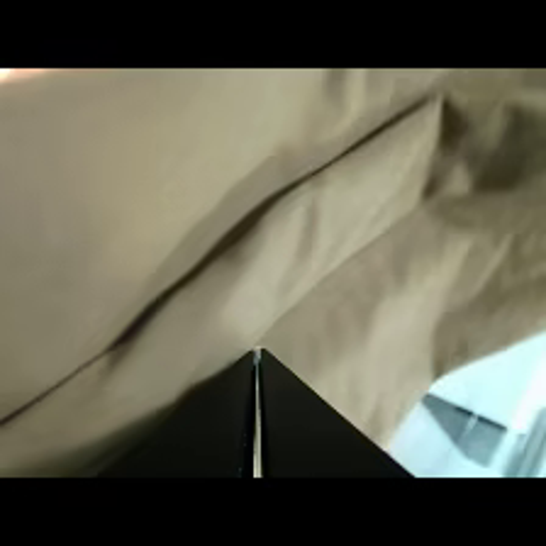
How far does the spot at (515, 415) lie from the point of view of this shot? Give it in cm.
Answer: 49.2 centimetres
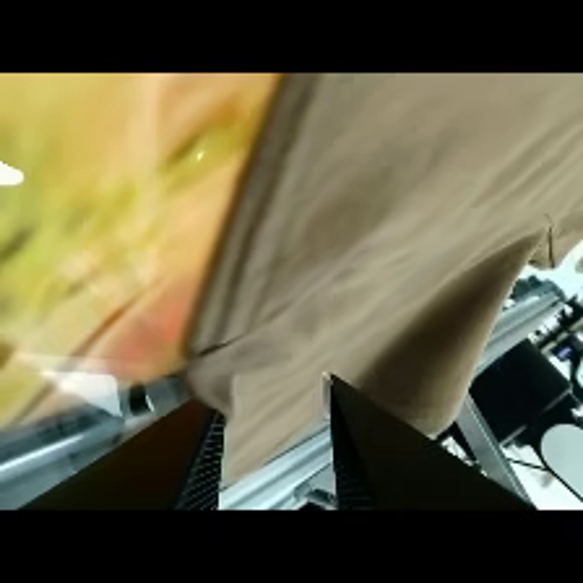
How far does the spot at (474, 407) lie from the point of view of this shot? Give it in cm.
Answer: 56.2 centimetres
